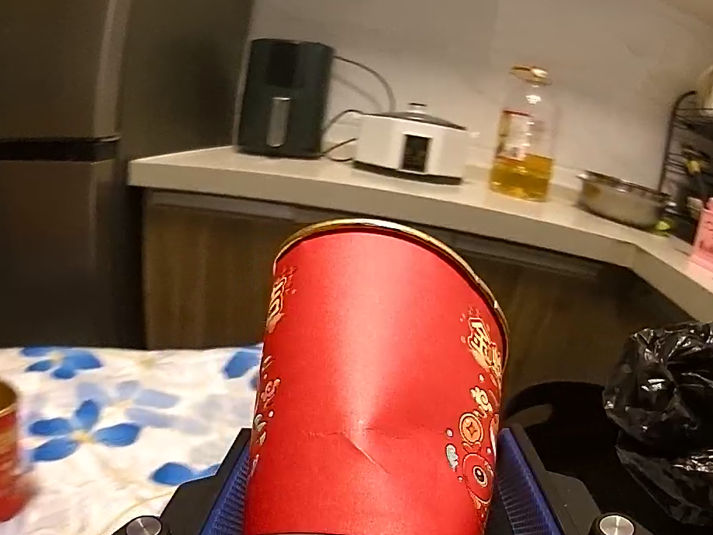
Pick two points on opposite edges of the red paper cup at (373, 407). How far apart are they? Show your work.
Physical size: about 5.6 cm
Opposite edges: (258, 395), (498, 421)
Size in pixels = sqrt((498 - 258)^2 + (421 - 395)^2) = 241 px
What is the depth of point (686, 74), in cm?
112.2
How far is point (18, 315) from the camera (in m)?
0.809
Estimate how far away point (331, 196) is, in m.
0.811
